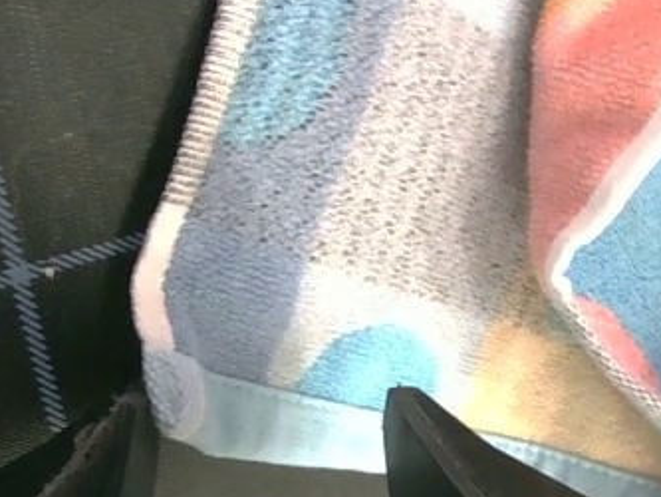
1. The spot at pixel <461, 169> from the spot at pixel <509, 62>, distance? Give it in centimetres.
about 2.6 centimeters
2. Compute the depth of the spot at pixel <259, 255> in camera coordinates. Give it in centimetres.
about 15.4 centimeters
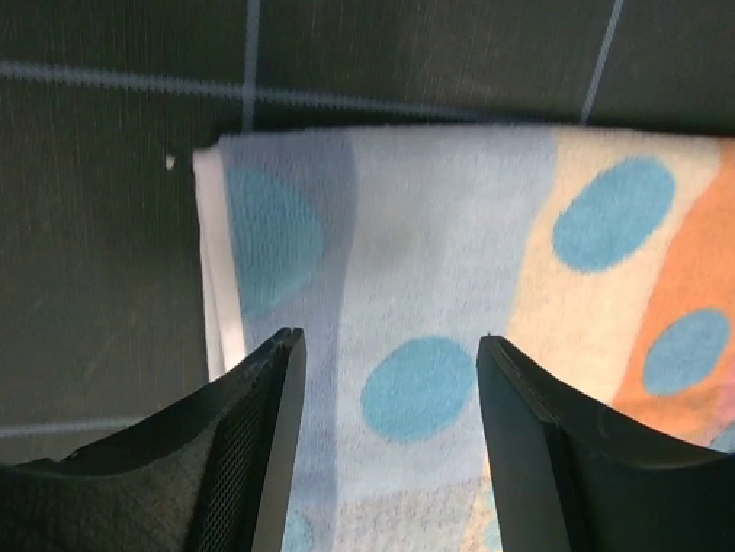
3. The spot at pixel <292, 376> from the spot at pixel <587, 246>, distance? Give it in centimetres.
about 11.4 centimeters
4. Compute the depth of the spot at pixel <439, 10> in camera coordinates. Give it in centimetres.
about 15.2 centimeters
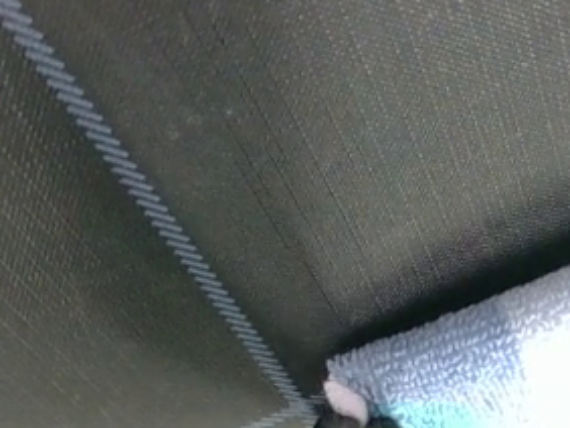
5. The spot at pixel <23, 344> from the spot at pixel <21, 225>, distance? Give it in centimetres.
about 2.3 centimeters
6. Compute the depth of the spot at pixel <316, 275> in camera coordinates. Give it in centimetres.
about 12.9 centimeters
